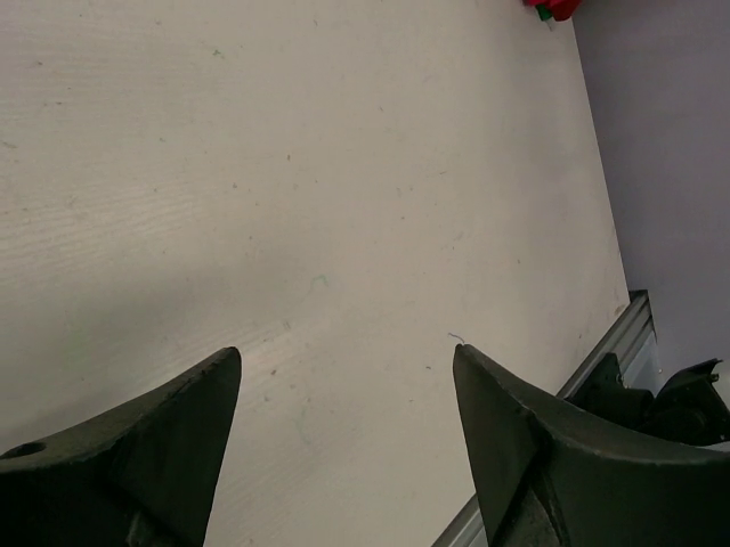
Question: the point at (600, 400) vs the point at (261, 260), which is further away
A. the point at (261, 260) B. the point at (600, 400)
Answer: B.

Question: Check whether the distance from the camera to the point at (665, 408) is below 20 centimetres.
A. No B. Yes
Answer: A.

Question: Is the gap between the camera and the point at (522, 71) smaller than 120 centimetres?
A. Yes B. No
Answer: A.

